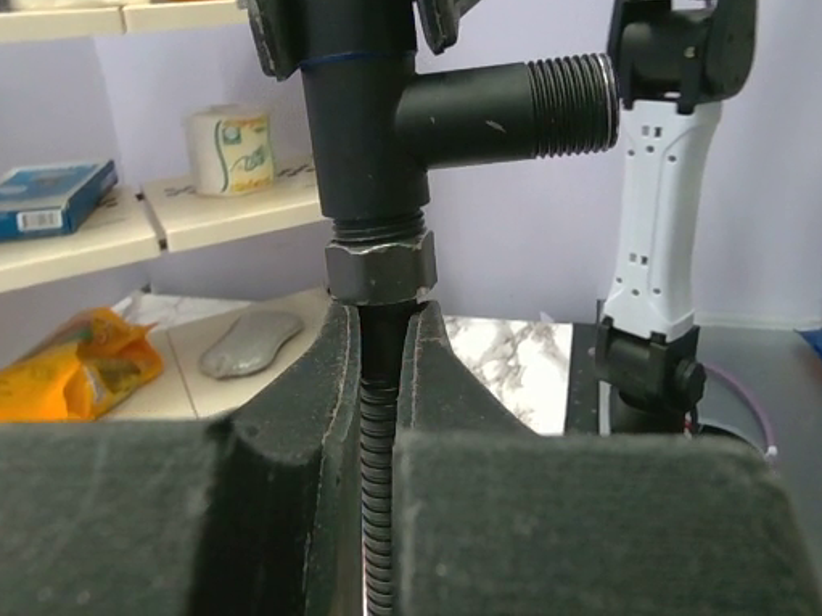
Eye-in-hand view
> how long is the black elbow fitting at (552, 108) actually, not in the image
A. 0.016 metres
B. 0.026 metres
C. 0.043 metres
C
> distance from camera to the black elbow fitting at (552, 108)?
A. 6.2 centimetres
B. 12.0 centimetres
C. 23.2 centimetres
B
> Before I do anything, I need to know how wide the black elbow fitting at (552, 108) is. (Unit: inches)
0.7 inches.
